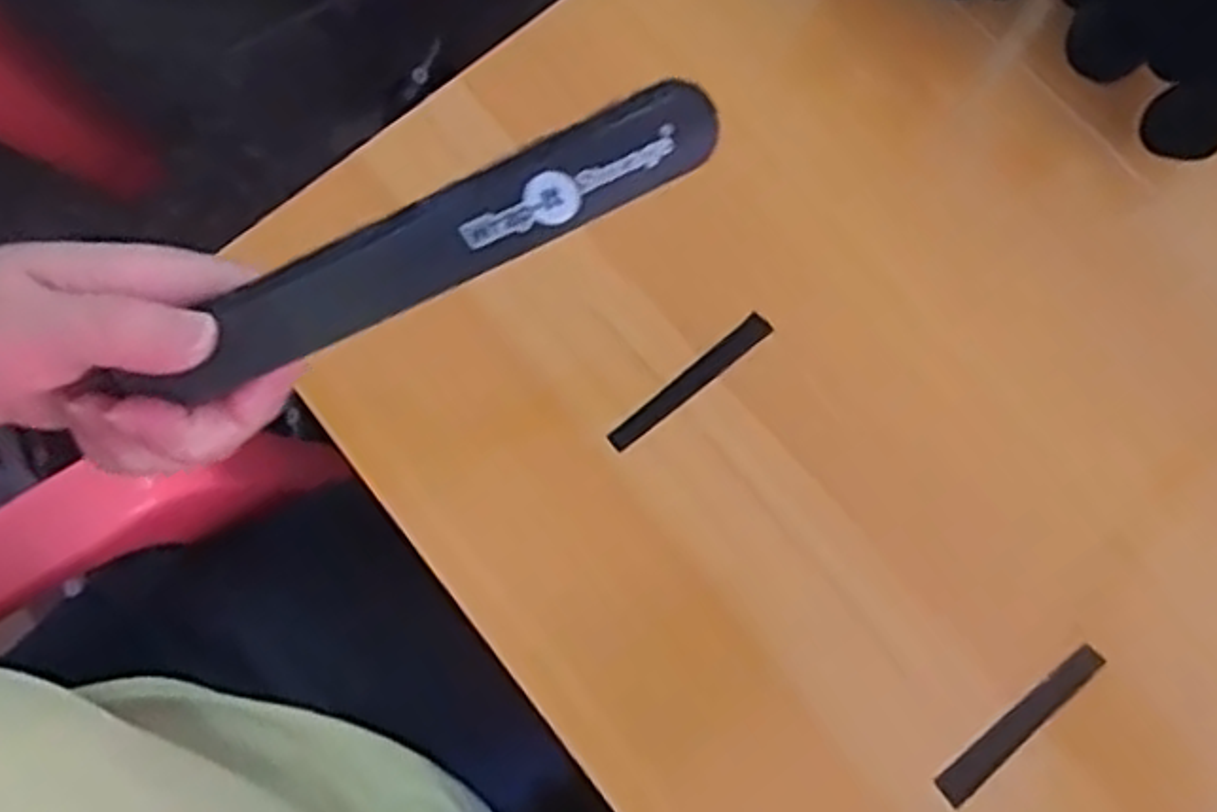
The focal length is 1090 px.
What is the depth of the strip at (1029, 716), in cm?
36.7
